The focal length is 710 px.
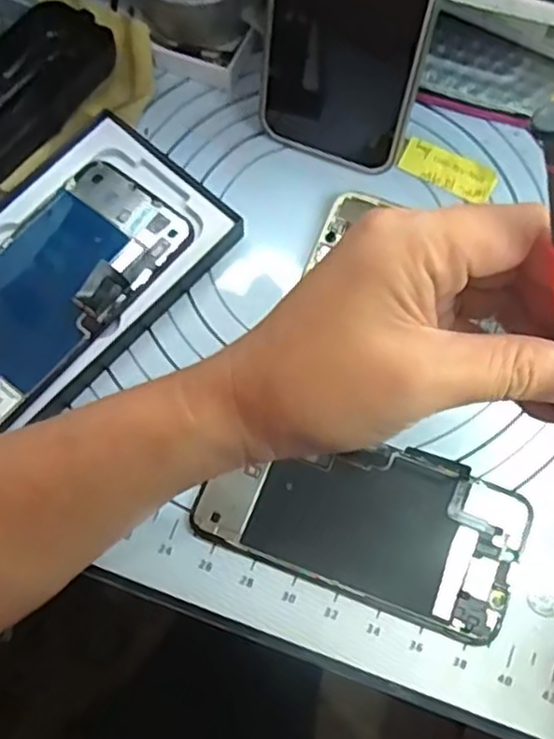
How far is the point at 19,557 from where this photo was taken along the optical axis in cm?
26.0

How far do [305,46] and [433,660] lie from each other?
40.0 centimetres

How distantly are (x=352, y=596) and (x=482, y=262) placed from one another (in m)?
0.160

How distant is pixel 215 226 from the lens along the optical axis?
14.51 inches

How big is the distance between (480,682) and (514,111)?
0.917ft

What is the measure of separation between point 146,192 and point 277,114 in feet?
0.331

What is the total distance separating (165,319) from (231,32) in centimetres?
16.9

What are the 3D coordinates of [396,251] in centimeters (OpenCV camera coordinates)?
(3.7, -3.4, 22.1)

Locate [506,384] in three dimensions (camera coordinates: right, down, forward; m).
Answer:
(0.074, 0.006, 0.229)

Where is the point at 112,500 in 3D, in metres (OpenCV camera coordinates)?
(-0.060, 0.049, 0.257)

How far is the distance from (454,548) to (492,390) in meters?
0.113

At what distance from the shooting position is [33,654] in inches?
34.19

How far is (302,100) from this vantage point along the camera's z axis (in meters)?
0.446

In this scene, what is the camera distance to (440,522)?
319 millimetres

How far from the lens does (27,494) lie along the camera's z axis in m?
0.252

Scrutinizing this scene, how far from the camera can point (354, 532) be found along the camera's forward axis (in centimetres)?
31.9

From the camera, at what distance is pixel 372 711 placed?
3.086 feet

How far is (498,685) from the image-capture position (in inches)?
11.49
